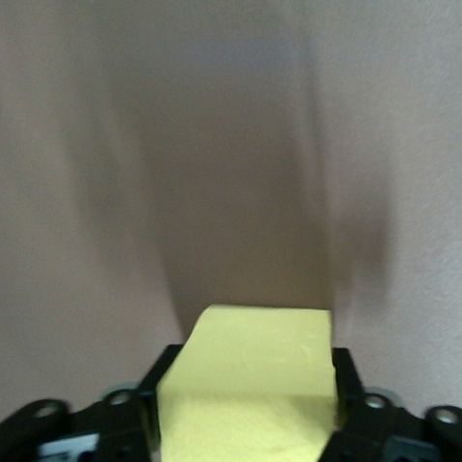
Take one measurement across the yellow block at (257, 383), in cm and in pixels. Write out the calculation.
Actual span ≈ 5.5 cm
Edges: (160, 383), (334, 383)
Span in pixels = 334 - 160 = 174 px
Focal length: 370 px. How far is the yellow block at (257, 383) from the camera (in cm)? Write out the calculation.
Depth = focal length × actual span / span in pixels = 370 × 5.5 / 174 = 11.7 cm
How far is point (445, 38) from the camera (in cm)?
13.4
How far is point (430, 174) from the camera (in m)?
0.146
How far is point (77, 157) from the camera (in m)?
0.177
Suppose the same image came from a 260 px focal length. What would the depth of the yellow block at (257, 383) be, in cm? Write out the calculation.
Depth = focal length × actual span / span in pixels = 260 × 5.5 / 174 = 8.2 cm
